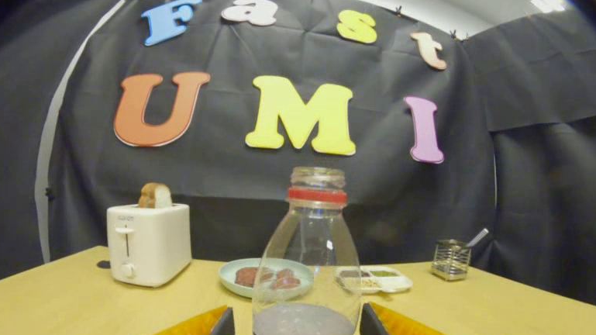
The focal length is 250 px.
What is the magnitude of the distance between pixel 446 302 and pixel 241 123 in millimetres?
717

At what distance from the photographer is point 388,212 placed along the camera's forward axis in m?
0.770

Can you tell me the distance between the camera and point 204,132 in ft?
2.294

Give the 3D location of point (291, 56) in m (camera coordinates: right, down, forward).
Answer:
(-0.021, -0.465, 0.838)

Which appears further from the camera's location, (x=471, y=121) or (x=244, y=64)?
(x=471, y=121)

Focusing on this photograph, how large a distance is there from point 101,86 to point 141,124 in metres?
0.291

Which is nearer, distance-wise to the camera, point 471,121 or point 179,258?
point 179,258

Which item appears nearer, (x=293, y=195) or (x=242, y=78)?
(x=293, y=195)

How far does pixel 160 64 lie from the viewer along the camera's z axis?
2.383 ft

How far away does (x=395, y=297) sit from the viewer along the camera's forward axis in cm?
37.5

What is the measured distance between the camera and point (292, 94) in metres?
0.795

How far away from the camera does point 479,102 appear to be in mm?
1008

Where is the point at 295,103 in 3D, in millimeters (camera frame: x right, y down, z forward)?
(-7, -236, 790)

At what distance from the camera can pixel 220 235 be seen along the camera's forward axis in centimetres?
63.7

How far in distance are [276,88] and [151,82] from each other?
418 millimetres

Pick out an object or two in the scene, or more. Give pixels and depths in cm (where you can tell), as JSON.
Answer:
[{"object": "pale green plate", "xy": [266, 277], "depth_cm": 11.3}, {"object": "bottle", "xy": [304, 304], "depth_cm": 10.3}, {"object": "white toaster", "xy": [148, 243], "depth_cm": 34.9}, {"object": "small white tray", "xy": [384, 279], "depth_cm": 45.9}, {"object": "little wire-mesh holder", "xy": [450, 259]}]

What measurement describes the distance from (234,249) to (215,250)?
5.4 centimetres

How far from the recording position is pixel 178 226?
0.465 meters
